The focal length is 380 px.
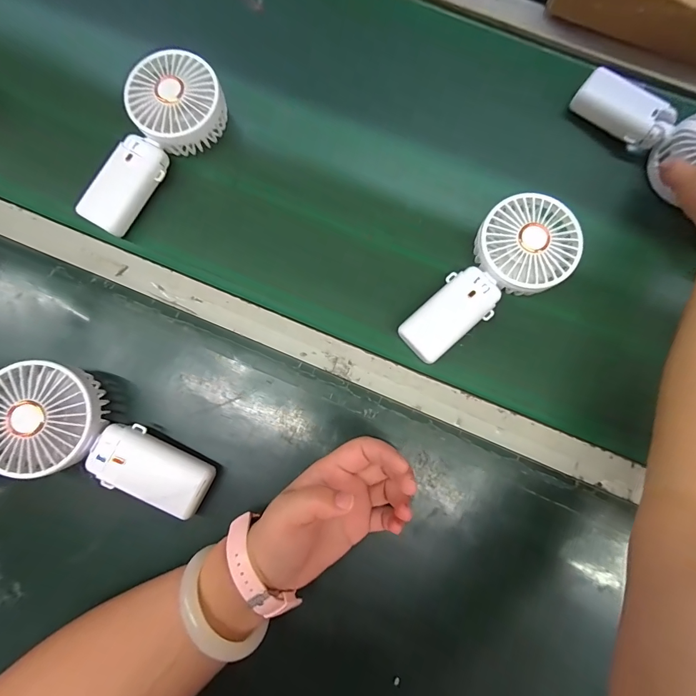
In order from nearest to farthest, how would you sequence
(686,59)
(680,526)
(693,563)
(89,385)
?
(693,563) < (680,526) < (89,385) < (686,59)

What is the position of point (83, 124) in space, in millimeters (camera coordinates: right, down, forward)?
(-347, -293, 501)

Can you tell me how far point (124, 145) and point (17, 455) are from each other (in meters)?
0.281

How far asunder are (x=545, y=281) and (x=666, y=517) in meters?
0.193

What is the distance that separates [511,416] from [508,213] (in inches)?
7.21

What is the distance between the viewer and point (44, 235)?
36.8 cm

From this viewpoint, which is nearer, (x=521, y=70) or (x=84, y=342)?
(x=84, y=342)

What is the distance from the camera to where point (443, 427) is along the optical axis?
33.7cm

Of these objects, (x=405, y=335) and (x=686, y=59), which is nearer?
(x=405, y=335)

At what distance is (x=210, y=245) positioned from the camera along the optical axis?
49.0 centimetres

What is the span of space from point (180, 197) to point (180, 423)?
0.248 meters

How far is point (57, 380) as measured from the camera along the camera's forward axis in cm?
29.8

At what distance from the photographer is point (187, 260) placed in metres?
0.474

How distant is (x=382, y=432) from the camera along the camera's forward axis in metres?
0.335

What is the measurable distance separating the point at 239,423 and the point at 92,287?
0.184 meters

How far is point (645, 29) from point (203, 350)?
0.548 metres

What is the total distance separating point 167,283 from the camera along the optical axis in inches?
14.10

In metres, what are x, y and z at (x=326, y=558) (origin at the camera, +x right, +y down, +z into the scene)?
(-0.016, 0.160, 0.290)

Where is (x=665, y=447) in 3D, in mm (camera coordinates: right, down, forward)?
(219, 69, 264)

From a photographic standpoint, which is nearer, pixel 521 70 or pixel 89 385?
pixel 89 385

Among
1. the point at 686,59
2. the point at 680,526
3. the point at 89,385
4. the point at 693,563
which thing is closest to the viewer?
the point at 693,563

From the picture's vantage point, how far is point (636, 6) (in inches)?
14.92

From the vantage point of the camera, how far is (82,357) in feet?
1.132
